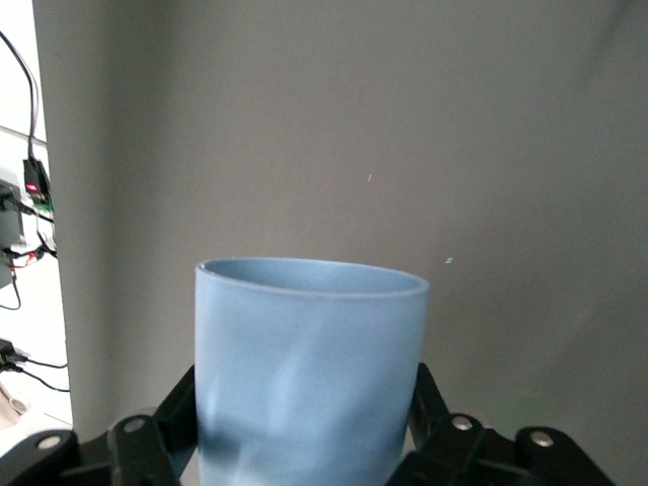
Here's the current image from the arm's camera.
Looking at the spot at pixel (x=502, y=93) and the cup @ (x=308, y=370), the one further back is the spot at pixel (x=502, y=93).
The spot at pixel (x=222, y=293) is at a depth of 105mm.
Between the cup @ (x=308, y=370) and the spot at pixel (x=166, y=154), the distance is 544mm.
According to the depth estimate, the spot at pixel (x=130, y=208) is 626mm from the camera.
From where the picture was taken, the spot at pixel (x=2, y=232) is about 695mm away.
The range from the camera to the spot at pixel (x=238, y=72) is 492mm.
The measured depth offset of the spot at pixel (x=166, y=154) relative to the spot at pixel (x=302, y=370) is 466mm.
